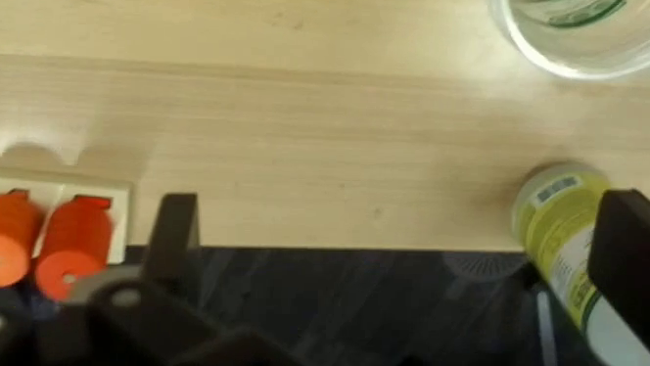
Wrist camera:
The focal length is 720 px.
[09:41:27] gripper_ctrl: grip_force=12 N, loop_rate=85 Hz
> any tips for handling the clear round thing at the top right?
grip gently, keep it upright
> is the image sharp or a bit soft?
a bit soft and blurry
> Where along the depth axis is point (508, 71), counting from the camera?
43.2 cm
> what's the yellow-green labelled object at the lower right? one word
bottle
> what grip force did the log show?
12 N
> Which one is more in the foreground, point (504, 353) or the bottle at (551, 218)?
the bottle at (551, 218)
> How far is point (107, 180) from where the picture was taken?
42.5 cm
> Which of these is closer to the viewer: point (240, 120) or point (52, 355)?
point (52, 355)
